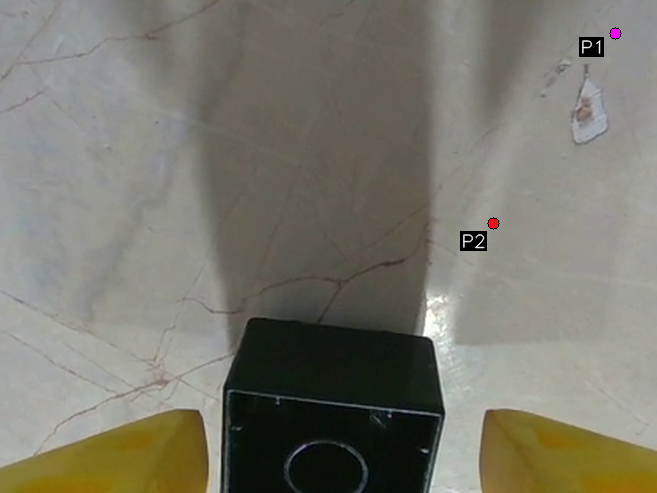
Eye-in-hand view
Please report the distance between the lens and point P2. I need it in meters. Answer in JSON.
{"result_m": 0.099}

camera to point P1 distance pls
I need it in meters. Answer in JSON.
{"result_m": 0.086}

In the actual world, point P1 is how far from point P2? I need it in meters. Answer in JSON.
{"result_m": 0.034}

